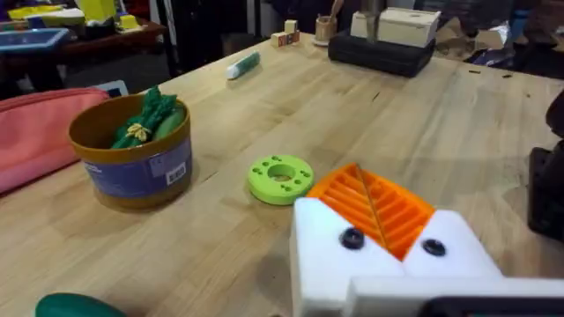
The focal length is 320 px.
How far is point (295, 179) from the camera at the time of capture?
0.418 m

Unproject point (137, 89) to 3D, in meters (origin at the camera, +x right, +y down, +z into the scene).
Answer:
(-1.218, -0.624, 2.761)

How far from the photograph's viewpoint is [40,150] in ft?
1.454

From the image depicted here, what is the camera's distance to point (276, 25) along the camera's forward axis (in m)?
3.575

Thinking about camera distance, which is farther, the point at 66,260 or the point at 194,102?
the point at 194,102

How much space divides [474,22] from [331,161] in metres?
1.048

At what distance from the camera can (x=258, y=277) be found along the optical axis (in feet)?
1.066

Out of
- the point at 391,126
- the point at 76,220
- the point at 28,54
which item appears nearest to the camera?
the point at 76,220

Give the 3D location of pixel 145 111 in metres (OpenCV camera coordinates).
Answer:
(-0.156, -0.059, 0.374)

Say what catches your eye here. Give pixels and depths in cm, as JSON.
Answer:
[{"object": "pink pouch", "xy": [35, 132], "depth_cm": 44.2}, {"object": "teal marker", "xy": [242, 64], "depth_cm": 75.6}]

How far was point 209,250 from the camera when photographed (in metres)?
0.352

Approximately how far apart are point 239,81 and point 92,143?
39.4 cm

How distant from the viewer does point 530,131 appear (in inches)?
22.17

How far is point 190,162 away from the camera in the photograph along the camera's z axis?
42.1cm

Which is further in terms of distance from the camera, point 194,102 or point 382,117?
point 194,102

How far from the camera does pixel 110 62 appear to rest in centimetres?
332.2

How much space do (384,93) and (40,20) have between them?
1.523 meters

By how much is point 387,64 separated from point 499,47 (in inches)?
22.23
